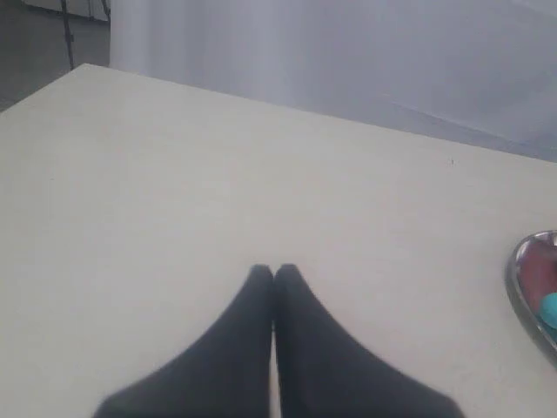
Prompt: the spot at pixel (380,31) further from lens than the bone at (550,309)
Response: Yes.

Prompt: Compared to the spot at pixel (124,248), how much farther from the lens is the spot at pixel (512,158)? Use centimeters.
Response: 28.2 cm more distance.

Prompt: What distance is there between the spot at pixel (326,24) and the bone at (550,309)? Use centimeters.
Response: Straight line: 70.3 cm.

Prompt: What is the distance between the camera and the spot at pixel (326,24)? Use centimeters.
Response: Roughly 89.0 cm.

